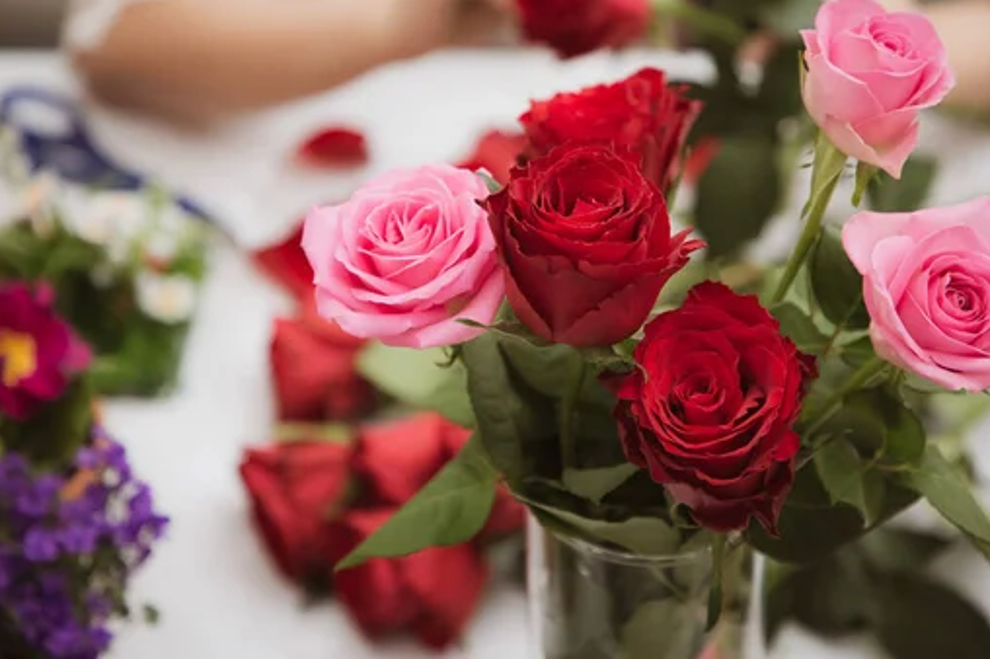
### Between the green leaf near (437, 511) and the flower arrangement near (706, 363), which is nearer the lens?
the flower arrangement

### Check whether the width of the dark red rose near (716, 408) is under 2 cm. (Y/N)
N

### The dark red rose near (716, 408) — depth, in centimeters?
about 51.6 cm

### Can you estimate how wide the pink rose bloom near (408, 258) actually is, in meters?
about 0.054 m

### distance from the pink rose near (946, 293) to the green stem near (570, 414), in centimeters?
about 13.8 cm

